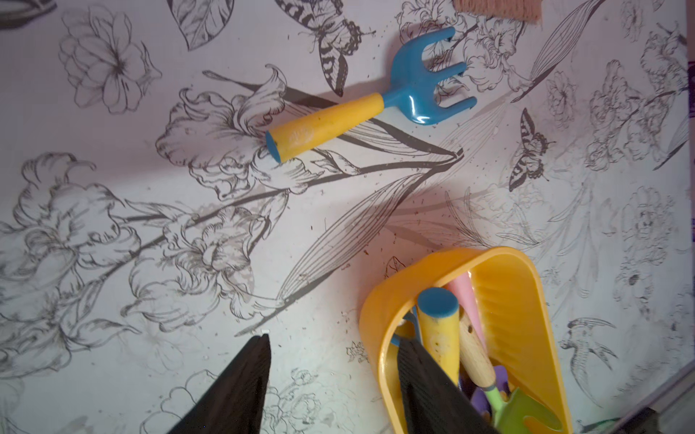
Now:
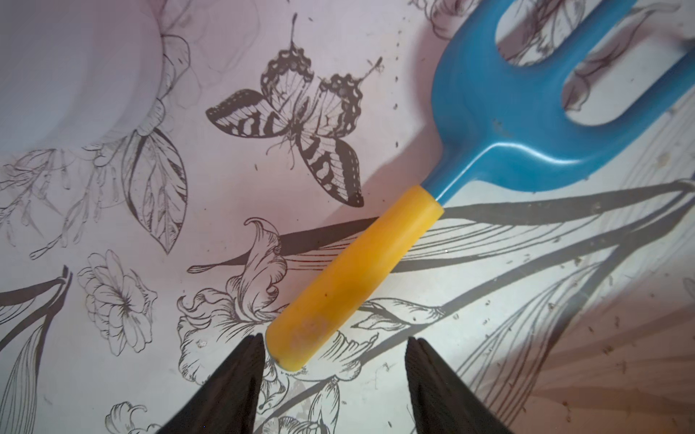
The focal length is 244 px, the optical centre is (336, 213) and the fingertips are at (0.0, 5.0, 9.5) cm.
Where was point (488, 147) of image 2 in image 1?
[408, 90]
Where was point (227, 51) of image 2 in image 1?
out of view
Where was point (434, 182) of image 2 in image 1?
[385, 95]
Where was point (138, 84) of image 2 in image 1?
out of view
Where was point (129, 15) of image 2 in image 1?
out of view
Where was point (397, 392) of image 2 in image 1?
[323, 209]
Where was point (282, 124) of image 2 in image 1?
[315, 25]
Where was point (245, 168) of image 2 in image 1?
[280, 32]
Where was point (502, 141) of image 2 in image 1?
[411, 93]
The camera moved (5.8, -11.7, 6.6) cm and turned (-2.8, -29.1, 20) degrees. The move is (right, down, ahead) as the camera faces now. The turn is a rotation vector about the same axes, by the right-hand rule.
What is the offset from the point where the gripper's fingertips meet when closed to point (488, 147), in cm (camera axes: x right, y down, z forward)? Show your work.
In image 1: (408, 90)
Lens distortion: small
Corrected for the turn = (408, 90) rotated by (2.8, 29.1, -20) degrees = (511, -14)
Shift in y = -14 - 147 = -161 px
Pixels from centre = -14 - 213 = -227 px
Depth = (focal length * move down - pixels from centre * move ahead) / shift = (244 * (-11.7) - (-227) * 6.6) / (-161) = (-2854.8 - (-1498.2)) / (-161) = -1356.6 / (-161) = 8.4 cm
Right of the camera ≈ 5.3 cm
Down from the camera ≈ -2.1 cm
From the fingertips = (right, down, depth) - fingertips = (5.3, -2.1, 8.4) - (0.0, 5.0, 9.5) = (5.3, -7.1, -1.1) cm
Between the fingers? no
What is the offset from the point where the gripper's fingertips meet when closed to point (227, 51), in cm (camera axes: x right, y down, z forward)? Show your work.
In image 1: out of view, so can't triangulate
Depth ≈ 12.9 cm
Right of the camera ≈ -5.7 cm
Down from the camera ≈ -8.0 cm
From the fingertips = (right, down, depth) - fingertips = (-5.7, -8.0, 12.9) - (0.0, 5.0, 9.5) = (-5.7, -13.0, 3.4) cm
Between the fingers? no
